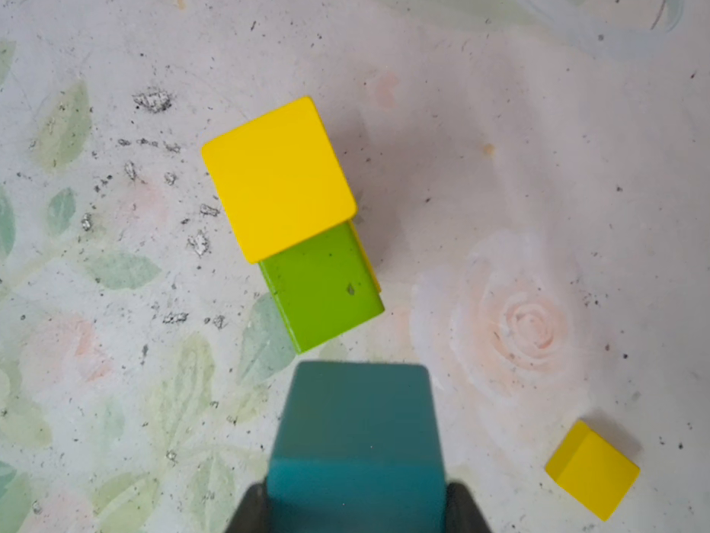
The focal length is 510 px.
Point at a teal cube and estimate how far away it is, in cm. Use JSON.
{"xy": [356, 447], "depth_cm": 8.7}
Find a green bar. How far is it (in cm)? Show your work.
Pixel: (324, 285)
Edges: (277, 308), (369, 266)
Span in pixels = √((369 - 277)² + (308 - 266)²) = 101 px
Physical span ≈ 2.9 cm
Depth = focal length · physical span / span in pixels = 510 · 2.9 / 101 = 14.6 cm
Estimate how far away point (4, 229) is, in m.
0.25
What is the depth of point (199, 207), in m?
0.26
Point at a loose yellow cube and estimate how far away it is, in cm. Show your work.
Pixel: (593, 470)
Edges: (571, 495), (612, 445)
Span in pixels = √((612 - 571)² + (495 - 445)²) = 65 px
Physical span ≈ 3.0 cm
Depth = focal length · physical span / span in pixels = 510 · 3.0 / 65 = 23.5 cm
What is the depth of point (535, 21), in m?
0.26
